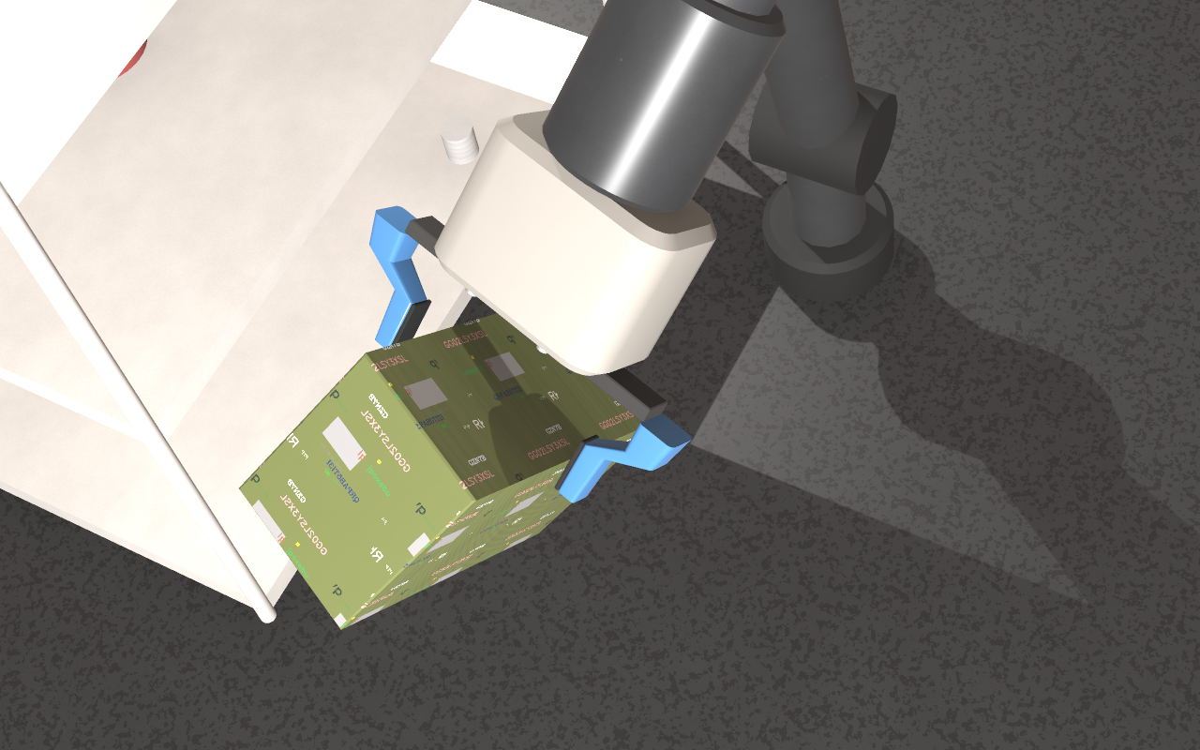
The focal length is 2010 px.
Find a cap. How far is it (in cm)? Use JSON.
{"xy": [459, 139], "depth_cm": 114.0}
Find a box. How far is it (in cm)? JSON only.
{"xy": [427, 463], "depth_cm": 67.2}
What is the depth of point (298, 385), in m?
1.095
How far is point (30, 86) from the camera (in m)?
0.750
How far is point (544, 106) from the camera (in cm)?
117.3
